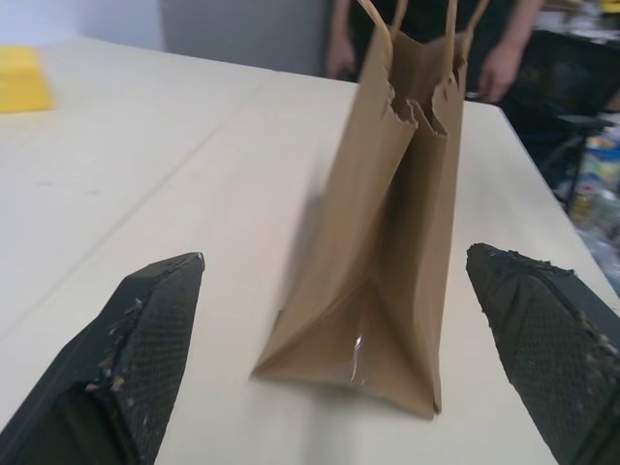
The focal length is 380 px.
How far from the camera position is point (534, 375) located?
7.6cm

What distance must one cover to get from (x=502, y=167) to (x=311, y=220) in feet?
0.918

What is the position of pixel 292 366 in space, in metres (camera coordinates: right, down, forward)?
(-0.010, 0.073, 0.209)

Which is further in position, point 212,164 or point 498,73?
point 498,73

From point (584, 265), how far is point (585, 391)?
0.323 m

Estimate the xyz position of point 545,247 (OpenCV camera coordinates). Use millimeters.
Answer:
(213, 12, 340)

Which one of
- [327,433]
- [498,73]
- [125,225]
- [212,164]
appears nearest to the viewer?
[327,433]

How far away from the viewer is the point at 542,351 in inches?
2.88

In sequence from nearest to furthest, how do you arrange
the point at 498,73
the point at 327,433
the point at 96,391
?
1. the point at 96,391
2. the point at 327,433
3. the point at 498,73

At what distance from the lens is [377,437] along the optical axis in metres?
0.186

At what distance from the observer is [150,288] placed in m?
0.072

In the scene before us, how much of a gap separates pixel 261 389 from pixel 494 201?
0.313 meters

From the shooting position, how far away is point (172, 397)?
0.079 meters

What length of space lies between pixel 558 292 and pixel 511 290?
13mm

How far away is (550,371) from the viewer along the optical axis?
0.071 m

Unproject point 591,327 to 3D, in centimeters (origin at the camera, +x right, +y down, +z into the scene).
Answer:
(4.6, 1.5, 6.2)

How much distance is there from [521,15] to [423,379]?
96.1 centimetres

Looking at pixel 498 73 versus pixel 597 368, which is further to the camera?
pixel 498 73

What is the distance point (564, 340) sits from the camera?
67 mm

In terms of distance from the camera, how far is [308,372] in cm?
20.7

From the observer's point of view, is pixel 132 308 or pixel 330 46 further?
pixel 330 46

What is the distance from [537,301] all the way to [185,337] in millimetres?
75

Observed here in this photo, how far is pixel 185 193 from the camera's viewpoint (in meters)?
0.346
